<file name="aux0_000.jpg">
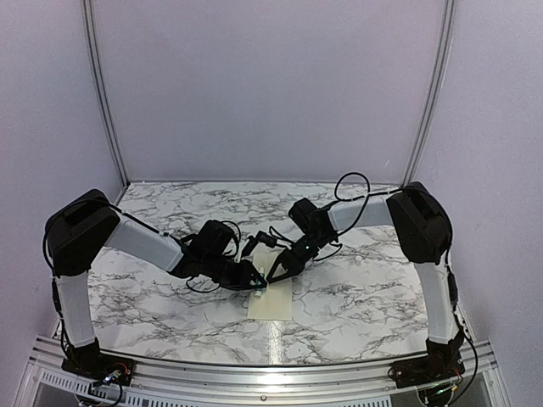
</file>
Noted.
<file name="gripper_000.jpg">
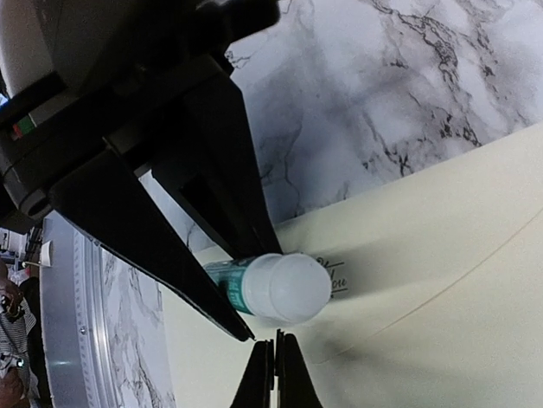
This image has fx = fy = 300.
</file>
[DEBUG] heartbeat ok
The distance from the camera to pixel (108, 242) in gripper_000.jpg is 6.5 cm.
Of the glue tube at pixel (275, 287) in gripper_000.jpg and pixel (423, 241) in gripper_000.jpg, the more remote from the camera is pixel (423, 241) in gripper_000.jpg.
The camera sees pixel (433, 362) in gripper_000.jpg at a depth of 7.8 cm.
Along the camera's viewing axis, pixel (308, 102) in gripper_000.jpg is 13.0 cm out.
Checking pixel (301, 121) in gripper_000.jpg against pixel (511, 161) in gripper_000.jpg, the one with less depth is pixel (511, 161) in gripper_000.jpg.
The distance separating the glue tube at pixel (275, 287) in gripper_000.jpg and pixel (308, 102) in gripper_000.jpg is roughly 9.1 cm.
